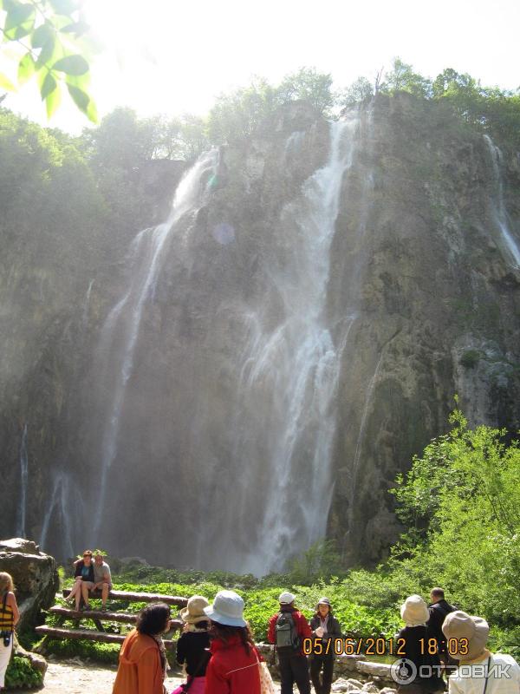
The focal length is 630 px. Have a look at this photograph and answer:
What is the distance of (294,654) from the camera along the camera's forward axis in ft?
24.4

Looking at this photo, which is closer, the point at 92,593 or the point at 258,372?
the point at 92,593

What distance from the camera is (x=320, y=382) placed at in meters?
27.7

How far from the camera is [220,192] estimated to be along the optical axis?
115 ft

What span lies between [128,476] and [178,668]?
1944 centimetres

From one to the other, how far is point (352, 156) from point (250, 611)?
93.9ft

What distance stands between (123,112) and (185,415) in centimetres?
2820

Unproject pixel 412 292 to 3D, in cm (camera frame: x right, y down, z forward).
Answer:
(719, -255, 2984)

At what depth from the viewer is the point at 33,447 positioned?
28.4 metres

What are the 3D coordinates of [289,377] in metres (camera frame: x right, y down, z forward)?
(1.29, 1.37, 28.28)

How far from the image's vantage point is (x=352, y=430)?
85.6ft

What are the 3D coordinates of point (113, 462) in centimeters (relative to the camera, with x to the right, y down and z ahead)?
(-677, 536, 2942)

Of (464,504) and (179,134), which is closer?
(464,504)

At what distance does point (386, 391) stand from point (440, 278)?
7.85 metres

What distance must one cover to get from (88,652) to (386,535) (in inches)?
565

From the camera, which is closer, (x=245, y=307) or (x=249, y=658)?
(x=249, y=658)

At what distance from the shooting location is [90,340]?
31.6 metres

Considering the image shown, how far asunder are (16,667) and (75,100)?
27.4 feet

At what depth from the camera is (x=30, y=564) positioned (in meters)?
11.8

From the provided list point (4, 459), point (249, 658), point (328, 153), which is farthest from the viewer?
point (328, 153)

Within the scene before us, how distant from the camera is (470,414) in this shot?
83.7ft

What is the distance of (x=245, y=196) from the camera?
3503 cm

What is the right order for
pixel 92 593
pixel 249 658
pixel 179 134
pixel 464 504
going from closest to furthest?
pixel 249 658 → pixel 92 593 → pixel 464 504 → pixel 179 134
